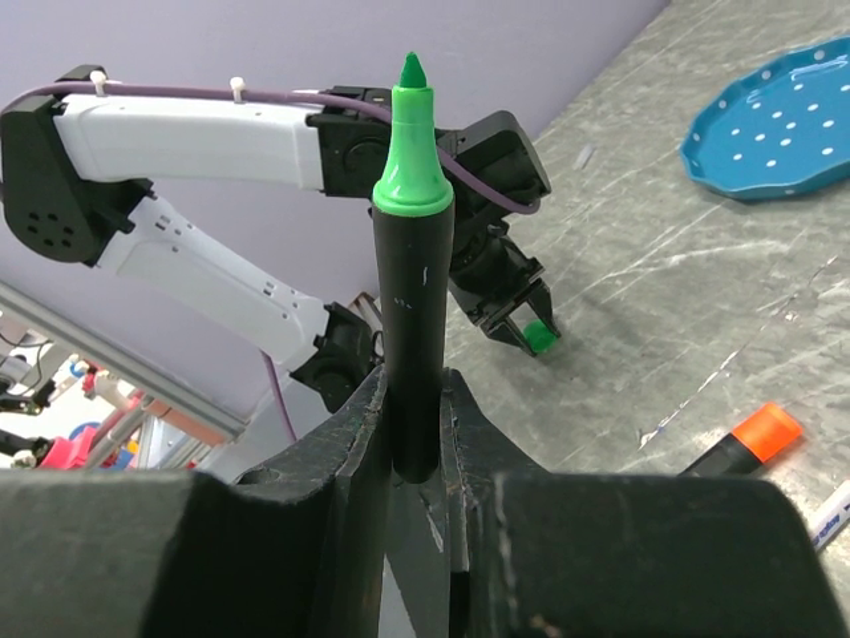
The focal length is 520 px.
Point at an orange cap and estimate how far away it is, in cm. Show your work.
Pixel: (772, 428)
Edge pixels: (748, 447), (788, 415)
Size in the image = sqrt((788 - 748)^2 + (447 - 415)^2) = 51 px
True size: about 3.3 cm
Distance from the camera = focal length * true size / size in the image = 520 * 3.3 / 51 = 33.6 cm
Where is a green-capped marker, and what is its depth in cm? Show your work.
Pixel: (415, 196)
Edge pixels: (379, 267), (448, 267)
Size in the image = 448 - 379 = 69 px
True size: about 1.4 cm
Distance from the camera = focal length * true size / size in the image = 520 * 1.4 / 69 = 10.6 cm
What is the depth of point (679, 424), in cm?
38.8
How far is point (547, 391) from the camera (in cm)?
49.0
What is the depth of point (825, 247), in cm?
39.8
